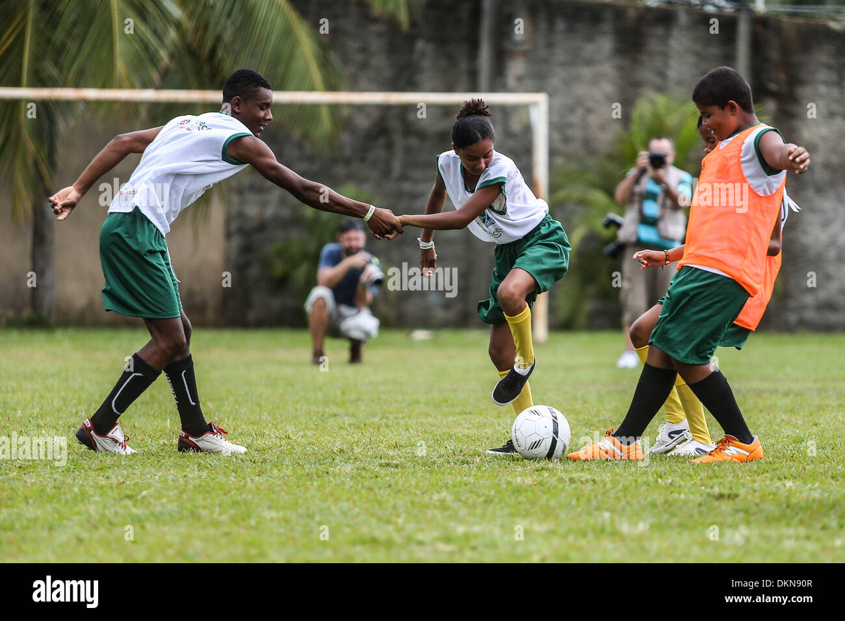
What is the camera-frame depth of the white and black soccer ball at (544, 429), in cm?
793.7
